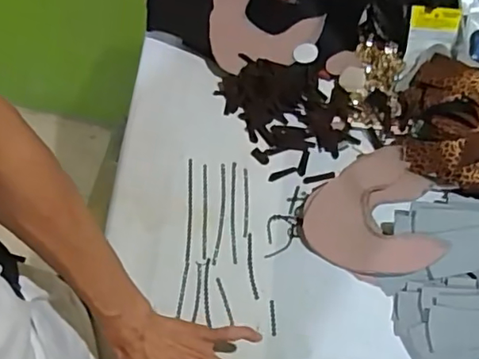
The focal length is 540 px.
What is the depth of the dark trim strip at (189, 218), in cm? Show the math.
Edge pixels: (191, 159), (188, 264)
Actual size ≈ 13.8 cm
Size in pixels = √((191 − 188)² + (264 − 159)²) = 105 px
Distance from the camera = focal length × actual size ÷ size in pixels = 540 × 13.8 ÷ 105 = 71.0 cm
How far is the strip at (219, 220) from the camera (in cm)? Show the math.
Edge pixels: (218, 166), (214, 265)
Actual size ≈ 13.2 cm
Size in pixels = √((218 − 214)² + (265 − 166)²) = 99 px
Distance from the camera = focal length × actual size ÷ size in pixels = 540 × 13.2 ÷ 99 = 72.0 cm
